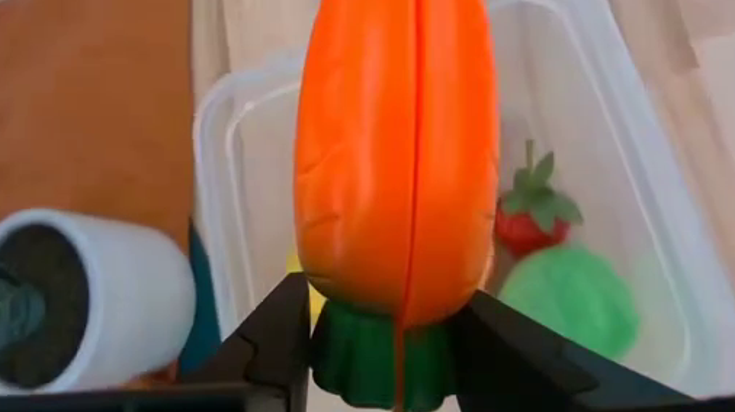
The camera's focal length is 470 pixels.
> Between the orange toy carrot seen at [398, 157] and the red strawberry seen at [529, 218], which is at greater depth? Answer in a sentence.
Given the orange toy carrot seen at [398, 157] and the red strawberry seen at [529, 218], the farther one from the lens is the red strawberry.
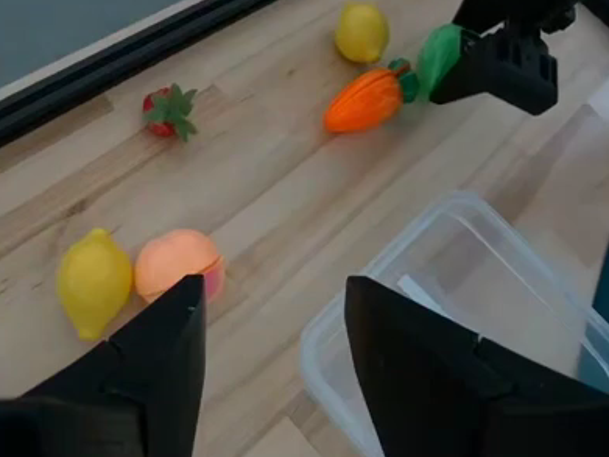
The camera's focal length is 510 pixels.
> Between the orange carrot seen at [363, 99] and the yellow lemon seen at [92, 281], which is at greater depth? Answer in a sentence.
Given the orange carrot seen at [363, 99] and the yellow lemon seen at [92, 281], the farther one from the lens is the orange carrot.
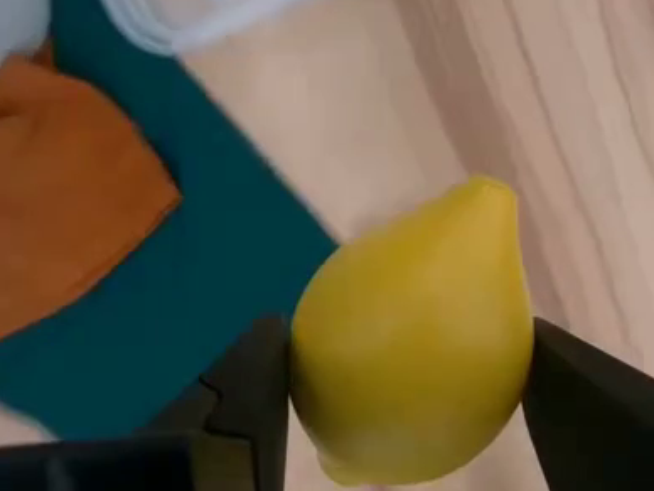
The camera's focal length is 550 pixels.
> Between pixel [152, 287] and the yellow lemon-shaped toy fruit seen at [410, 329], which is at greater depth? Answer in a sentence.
Given pixel [152, 287] and the yellow lemon-shaped toy fruit seen at [410, 329], the farther one from the lens is pixel [152, 287].
